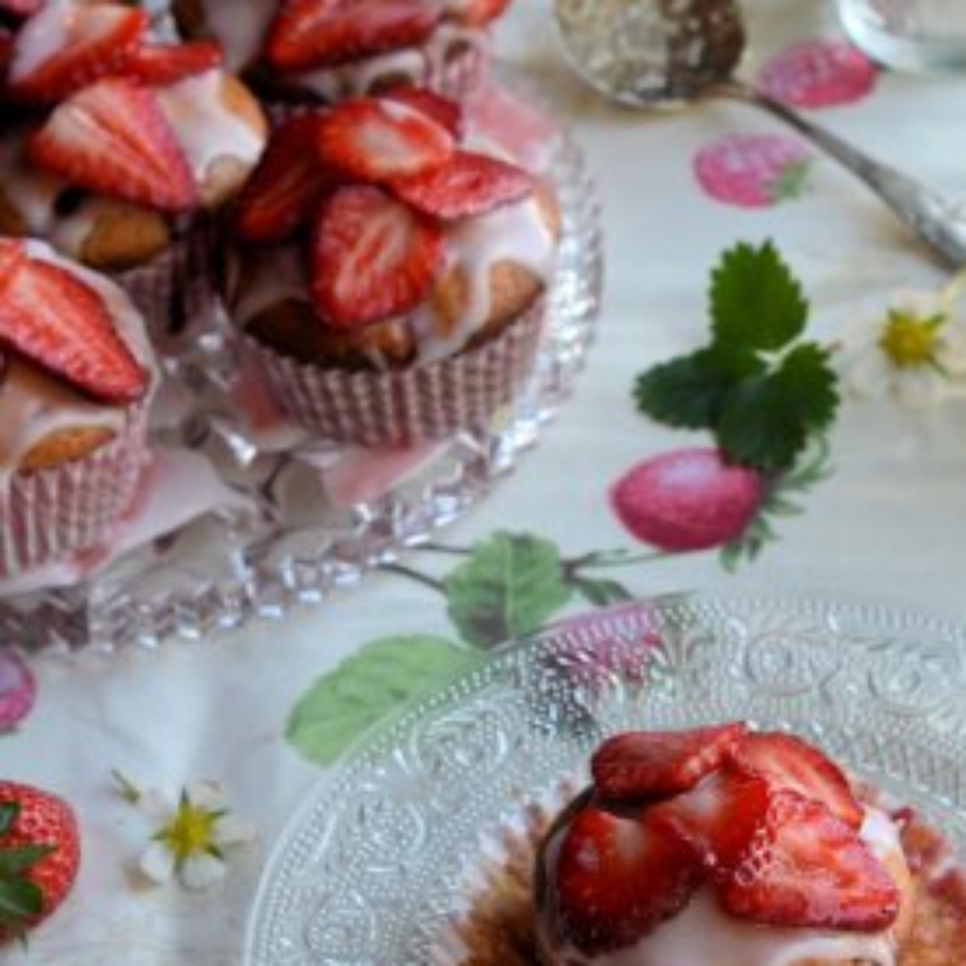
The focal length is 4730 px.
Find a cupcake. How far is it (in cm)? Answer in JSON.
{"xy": [719, 915], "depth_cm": 85.1}
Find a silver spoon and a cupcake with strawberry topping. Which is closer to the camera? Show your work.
Silver spoon: pixel (698, 54), depth ≈ 109.0 cm
Cupcake with strawberry topping: pixel (390, 271), depth ≈ 98.2 cm
Comparison: 98.2 < 109.0
Closer to the camera: cupcake with strawberry topping
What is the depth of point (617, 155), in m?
1.076
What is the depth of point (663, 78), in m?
1.086
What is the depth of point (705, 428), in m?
1.008
